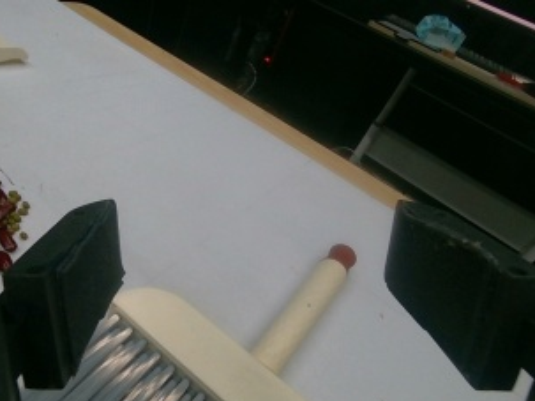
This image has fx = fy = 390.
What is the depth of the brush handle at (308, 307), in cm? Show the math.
Physical size ≈ 2.0 cm
Edges: (293, 296), (319, 315)
Size in the image = √((319 - 293)² + (315 - 296)²) = 32 px
Depth = focal length × physical size / size in the image = 390 × 2.0 / 32 = 24.4 cm
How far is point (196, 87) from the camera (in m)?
0.55
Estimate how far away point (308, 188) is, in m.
0.40
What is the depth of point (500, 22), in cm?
130.2
